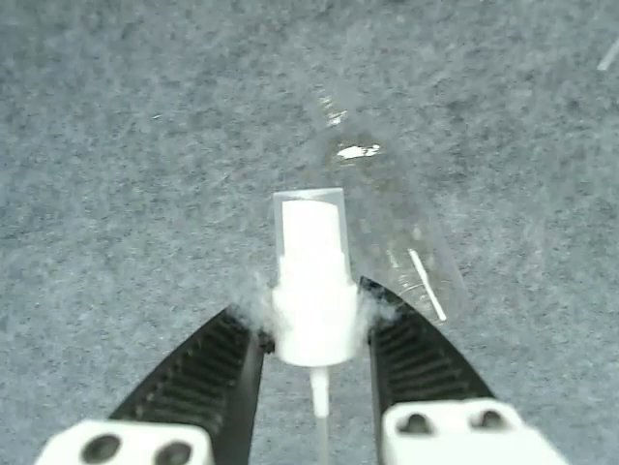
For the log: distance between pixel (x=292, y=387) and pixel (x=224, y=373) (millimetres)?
approx. 165mm

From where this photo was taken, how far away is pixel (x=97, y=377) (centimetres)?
approx. 25.3cm

